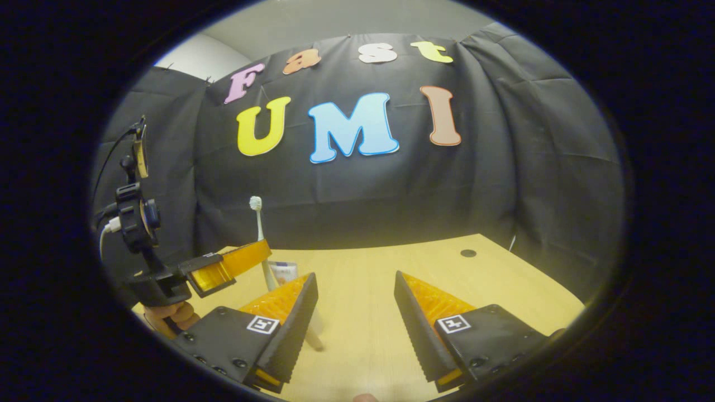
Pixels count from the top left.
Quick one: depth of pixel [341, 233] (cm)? roughly 72.3 cm
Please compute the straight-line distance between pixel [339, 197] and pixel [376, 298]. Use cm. roughly 46.7 cm
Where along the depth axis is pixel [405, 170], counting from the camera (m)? roughly 0.651 m
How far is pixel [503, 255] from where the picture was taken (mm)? roughly 398 mm
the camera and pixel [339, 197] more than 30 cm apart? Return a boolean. true
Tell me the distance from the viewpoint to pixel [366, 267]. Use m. roughly 0.491 m
